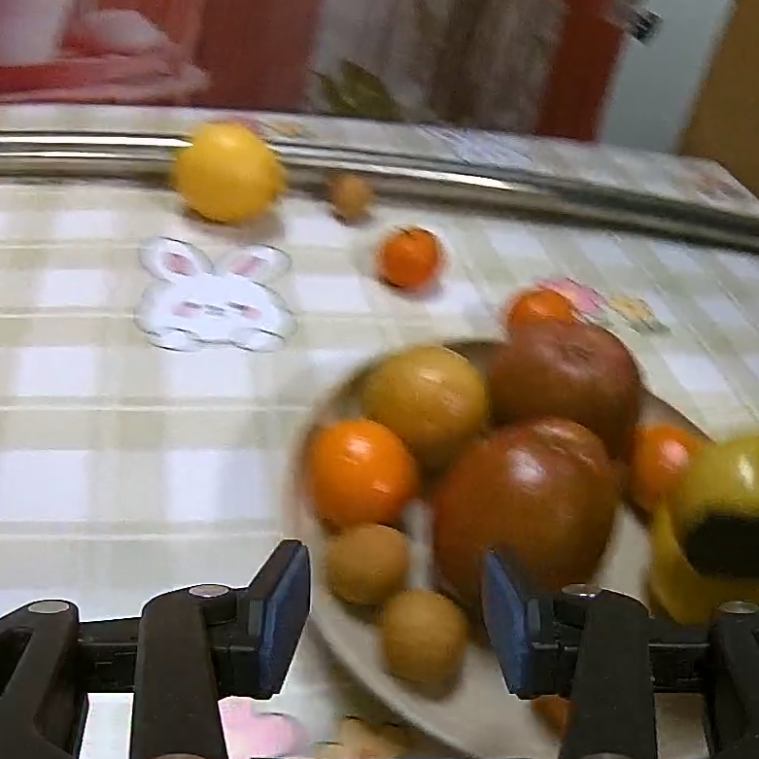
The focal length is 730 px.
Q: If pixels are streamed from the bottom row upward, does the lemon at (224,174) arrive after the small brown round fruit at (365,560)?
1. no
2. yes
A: 2
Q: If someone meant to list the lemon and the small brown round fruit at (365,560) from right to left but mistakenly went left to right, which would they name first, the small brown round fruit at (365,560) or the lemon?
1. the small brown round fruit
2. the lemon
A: 2
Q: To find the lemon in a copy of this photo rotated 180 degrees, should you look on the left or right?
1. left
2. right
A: 2
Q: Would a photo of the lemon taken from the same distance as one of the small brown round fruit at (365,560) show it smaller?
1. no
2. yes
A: 1
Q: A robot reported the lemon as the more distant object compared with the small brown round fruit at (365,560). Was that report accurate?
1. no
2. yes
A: 2
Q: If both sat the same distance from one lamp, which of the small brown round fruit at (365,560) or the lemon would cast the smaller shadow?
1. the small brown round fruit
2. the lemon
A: 1
